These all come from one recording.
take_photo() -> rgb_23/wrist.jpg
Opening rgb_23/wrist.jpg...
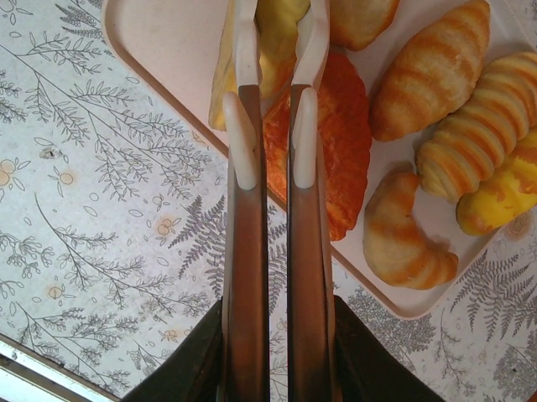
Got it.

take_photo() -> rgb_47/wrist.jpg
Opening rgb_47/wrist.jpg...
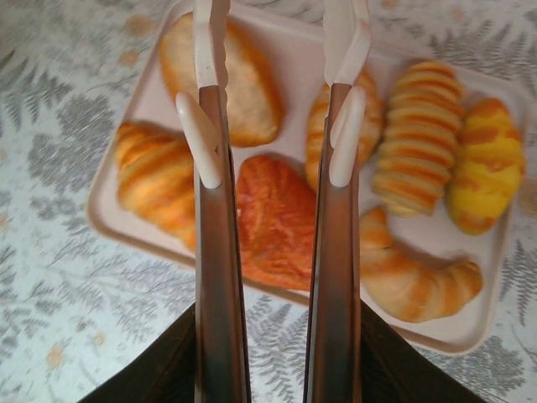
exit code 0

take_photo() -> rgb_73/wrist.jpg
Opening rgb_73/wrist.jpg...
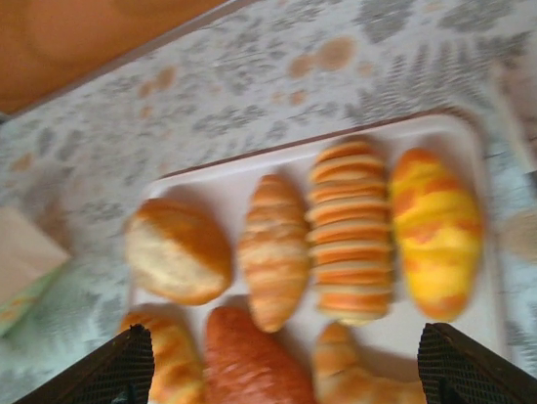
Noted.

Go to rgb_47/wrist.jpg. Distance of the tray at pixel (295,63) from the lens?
0.336m
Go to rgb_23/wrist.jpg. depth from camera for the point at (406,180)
0.279m
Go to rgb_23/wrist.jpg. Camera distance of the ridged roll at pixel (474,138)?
0.266m
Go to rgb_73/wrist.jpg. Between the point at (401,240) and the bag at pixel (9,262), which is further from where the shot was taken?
The bag at pixel (9,262)
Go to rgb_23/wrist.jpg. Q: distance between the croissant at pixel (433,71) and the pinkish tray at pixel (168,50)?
0.196m
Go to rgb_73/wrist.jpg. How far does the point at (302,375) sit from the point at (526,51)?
0.307m
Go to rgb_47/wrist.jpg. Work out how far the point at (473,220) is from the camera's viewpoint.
0.282m
